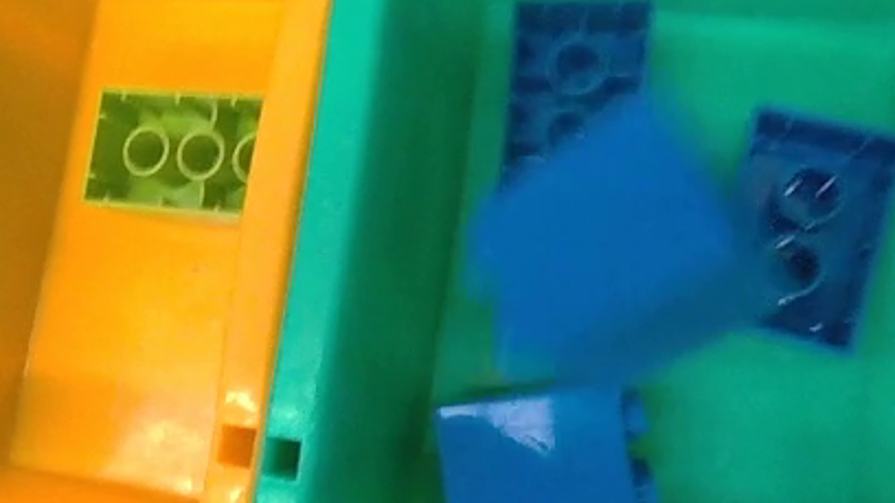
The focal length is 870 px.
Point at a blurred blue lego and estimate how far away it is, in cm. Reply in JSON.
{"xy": [613, 253], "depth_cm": 17.1}
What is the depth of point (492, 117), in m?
0.222
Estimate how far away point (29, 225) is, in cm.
24.4
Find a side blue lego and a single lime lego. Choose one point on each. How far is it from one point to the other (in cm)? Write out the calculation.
Side blue lego: pixel (830, 222), depth ~ 18.0 cm
Single lime lego: pixel (174, 152), depth ~ 22.4 cm
Offset in the image plane ~ 15.1 cm
Depth offset = 22.4 - 18.0 = 4.4 cm
Distance = sqrt(offset in the image plane**2 + depth offset**2) = sqrt(15.1**2 + 4.4**2) = 15.7 cm
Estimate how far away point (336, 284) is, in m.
0.147
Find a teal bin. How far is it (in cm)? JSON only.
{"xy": [371, 172], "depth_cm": 15.5}
